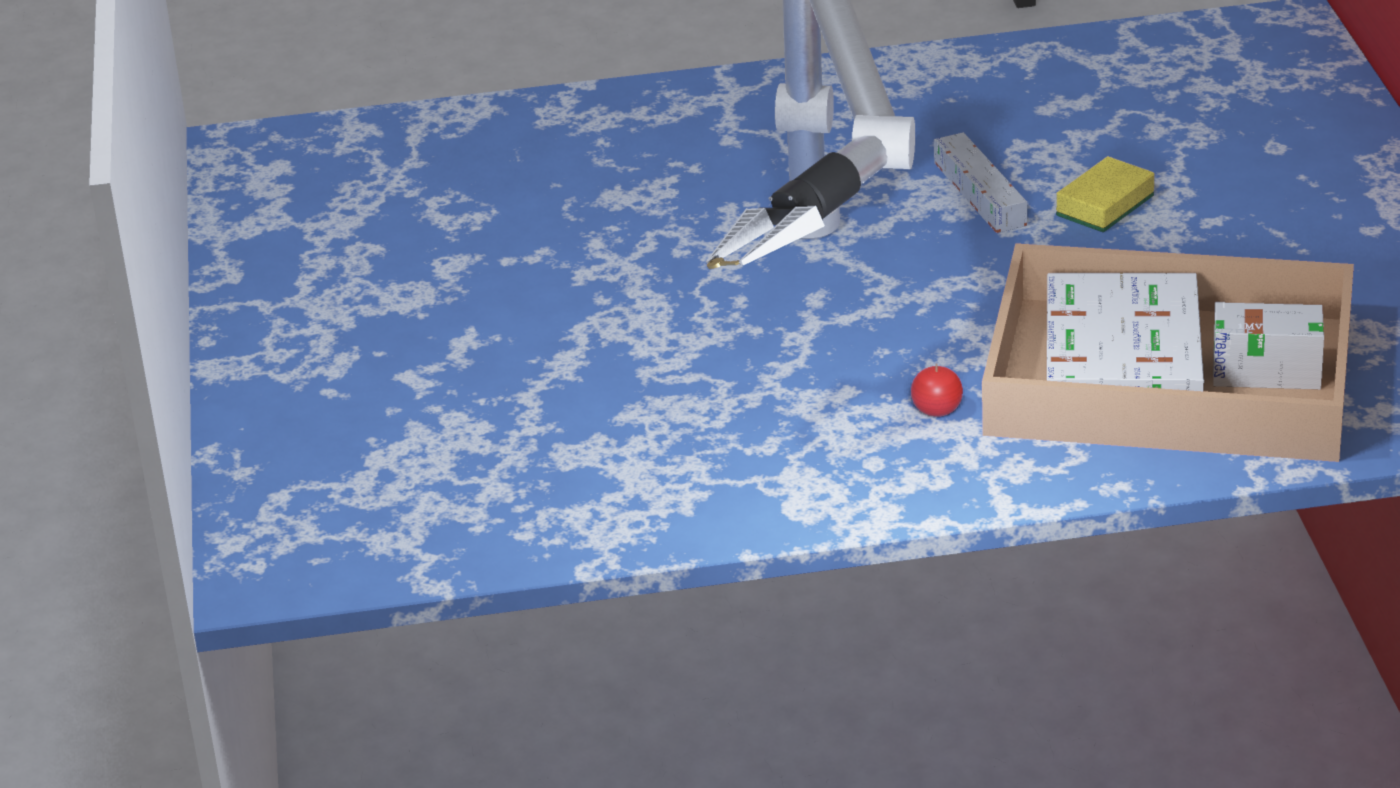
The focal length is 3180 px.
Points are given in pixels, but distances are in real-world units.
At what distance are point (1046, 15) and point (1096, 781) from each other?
232.7cm

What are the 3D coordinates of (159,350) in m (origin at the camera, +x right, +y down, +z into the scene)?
(-0.582, -0.047, 3.423)

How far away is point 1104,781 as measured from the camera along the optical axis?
446.6cm

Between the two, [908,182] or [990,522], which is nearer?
[990,522]

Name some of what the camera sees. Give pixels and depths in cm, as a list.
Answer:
- sponge (1105, 194): 399.1 cm

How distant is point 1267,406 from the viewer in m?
3.527

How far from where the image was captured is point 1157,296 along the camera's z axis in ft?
12.248

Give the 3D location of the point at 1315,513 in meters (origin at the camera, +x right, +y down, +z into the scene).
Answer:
(0.941, 0.183, 4.861)

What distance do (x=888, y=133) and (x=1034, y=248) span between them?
0.328m

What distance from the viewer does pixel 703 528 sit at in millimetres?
3511

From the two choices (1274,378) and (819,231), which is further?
(819,231)

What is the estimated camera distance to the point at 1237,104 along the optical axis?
423.2 cm

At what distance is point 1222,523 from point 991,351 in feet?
4.661

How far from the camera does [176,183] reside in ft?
13.153

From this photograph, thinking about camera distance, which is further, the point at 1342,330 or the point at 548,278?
the point at 548,278

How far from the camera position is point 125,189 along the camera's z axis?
3.249m

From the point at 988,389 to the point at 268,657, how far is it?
1.526 metres

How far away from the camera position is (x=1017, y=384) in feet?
11.744
